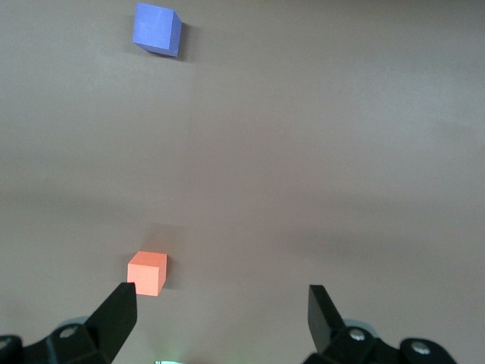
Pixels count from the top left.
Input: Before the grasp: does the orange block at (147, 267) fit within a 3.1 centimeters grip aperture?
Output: no
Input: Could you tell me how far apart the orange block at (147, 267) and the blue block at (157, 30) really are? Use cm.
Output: 41.9
